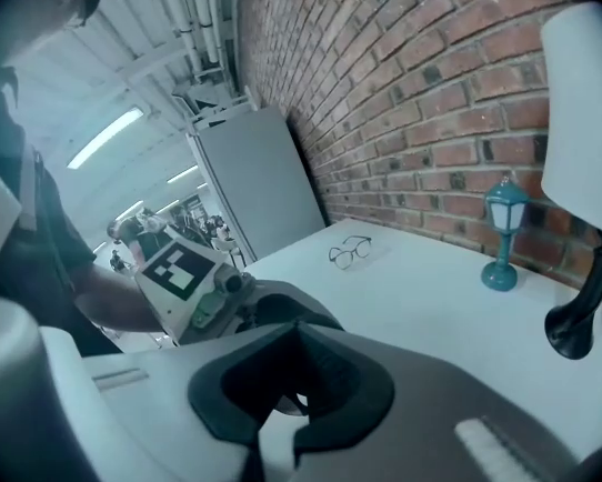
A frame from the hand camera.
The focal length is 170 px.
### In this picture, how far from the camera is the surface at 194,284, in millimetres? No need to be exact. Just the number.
132

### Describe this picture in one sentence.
A wide-angle, tilted view from a gripper shows a white table against a brick wall with a pair of glasses and a small teal lantern on it, while a person stands at the left in a large room.

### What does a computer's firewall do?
Filters network traffic

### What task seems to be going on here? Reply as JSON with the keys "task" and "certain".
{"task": "using grippers at a table with small objects on it, exact goal unclear", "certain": false}

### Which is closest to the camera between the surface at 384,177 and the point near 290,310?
point near 290,310

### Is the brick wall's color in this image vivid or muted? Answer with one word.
Muted

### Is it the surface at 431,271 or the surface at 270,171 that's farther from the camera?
surface at 270,171

